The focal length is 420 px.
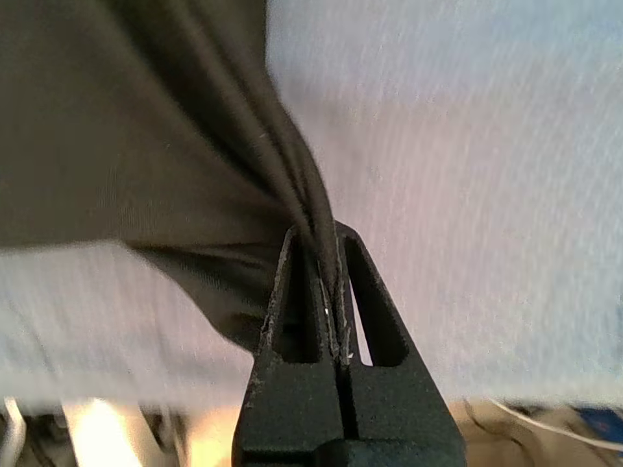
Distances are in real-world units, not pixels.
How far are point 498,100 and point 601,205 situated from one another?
0.068m

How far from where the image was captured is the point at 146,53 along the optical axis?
4.51 inches

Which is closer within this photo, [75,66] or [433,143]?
[75,66]

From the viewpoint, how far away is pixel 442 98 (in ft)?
0.496

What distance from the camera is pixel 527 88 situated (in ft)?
0.507

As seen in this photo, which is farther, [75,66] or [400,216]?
[400,216]

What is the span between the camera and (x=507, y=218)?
0.175m

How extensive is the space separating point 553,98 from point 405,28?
0.062 meters

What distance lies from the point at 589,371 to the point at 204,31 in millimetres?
219

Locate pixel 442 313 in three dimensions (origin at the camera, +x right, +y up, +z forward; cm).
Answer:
(5.8, -3.6, 18.8)

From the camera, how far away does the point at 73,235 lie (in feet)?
0.425

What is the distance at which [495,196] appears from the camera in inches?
6.70

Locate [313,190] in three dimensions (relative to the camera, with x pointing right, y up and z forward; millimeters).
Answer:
(0, 12, 116)

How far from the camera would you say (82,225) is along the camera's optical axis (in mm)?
128

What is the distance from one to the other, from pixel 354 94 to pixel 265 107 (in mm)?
42

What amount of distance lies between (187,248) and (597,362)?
194 mm

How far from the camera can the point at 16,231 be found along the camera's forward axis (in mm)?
126

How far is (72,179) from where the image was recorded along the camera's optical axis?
12.4 cm

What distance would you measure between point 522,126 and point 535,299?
7.8cm

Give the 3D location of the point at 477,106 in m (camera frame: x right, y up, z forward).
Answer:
(0.060, 0.046, 0.154)
